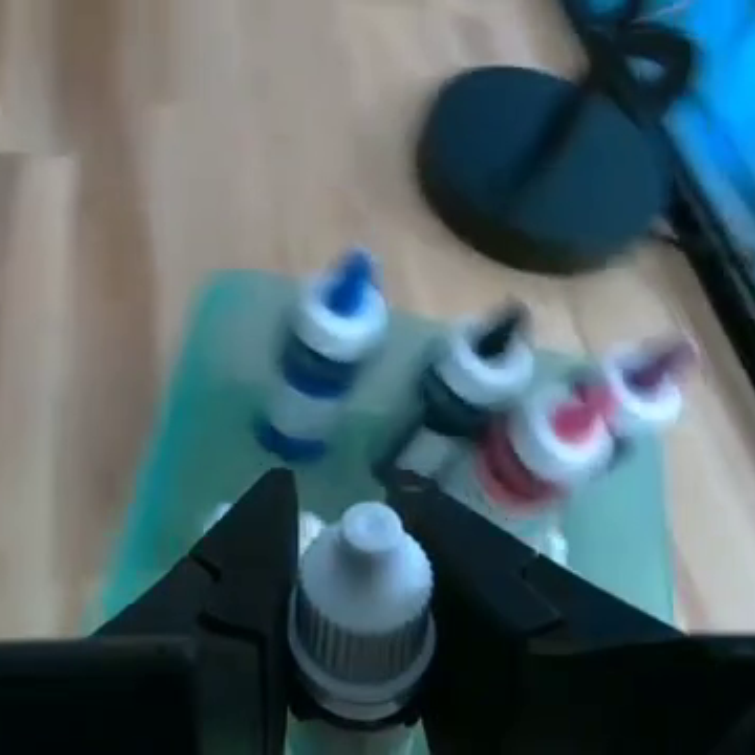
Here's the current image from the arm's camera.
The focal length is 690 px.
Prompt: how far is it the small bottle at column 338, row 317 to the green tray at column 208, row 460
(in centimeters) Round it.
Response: Approx. 10 centimeters.

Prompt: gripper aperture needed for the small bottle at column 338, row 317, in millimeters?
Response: Approx. 28 millimeters.

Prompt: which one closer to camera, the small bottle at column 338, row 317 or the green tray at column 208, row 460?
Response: The small bottle.

